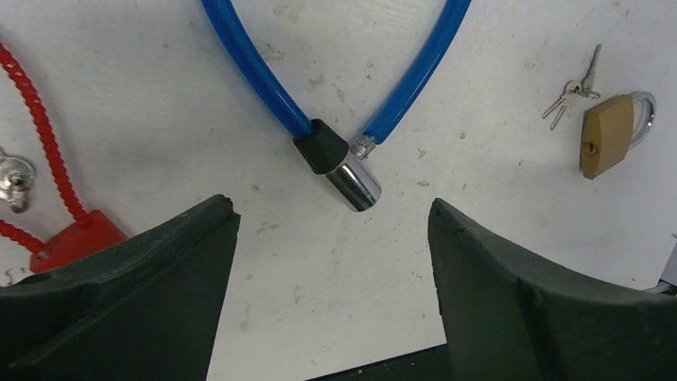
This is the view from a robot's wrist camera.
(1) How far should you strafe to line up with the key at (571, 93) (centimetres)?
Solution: 19.4 centimetres right.
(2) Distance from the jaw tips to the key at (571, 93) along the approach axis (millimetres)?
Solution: 178 millimetres.
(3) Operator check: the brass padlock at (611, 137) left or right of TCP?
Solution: Right.
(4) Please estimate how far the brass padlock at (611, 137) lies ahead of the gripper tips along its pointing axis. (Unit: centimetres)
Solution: 16.4 centimetres.
